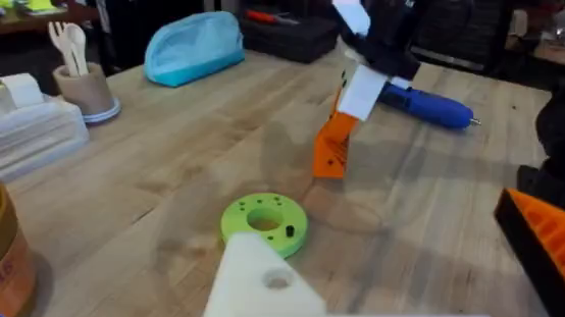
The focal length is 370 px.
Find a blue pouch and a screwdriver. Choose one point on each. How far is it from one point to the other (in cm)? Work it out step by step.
Blue pouch: pixel (196, 45), depth ≈ 67.5 cm
Screwdriver: pixel (433, 108), depth ≈ 61.7 cm
Gap across the image ≈ 43.4 cm
Depth gap = 67.5 - 61.7 = 5.8 cm
Straight-line distance = √(gap across the image² + depth gap²) = √(43.4² + 5.8²) = 43.8 cm
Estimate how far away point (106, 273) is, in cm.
33.5
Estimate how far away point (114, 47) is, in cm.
247.6
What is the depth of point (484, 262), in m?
0.394
